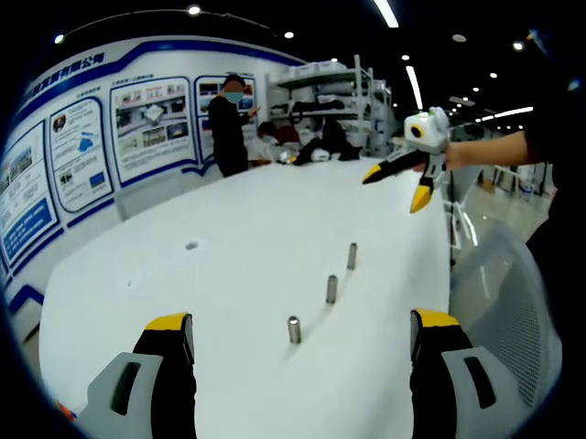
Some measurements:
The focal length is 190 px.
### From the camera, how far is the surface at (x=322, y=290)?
I'd estimate 33.3 cm.

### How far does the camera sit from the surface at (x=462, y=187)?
Depth: 84.1 cm.

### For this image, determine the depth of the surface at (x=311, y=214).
Approximately 60.7 cm.

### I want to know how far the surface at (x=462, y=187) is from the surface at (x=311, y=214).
My estimate is 99.7 cm.

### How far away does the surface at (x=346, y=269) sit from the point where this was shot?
About 37.8 cm.

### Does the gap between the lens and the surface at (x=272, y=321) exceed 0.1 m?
yep

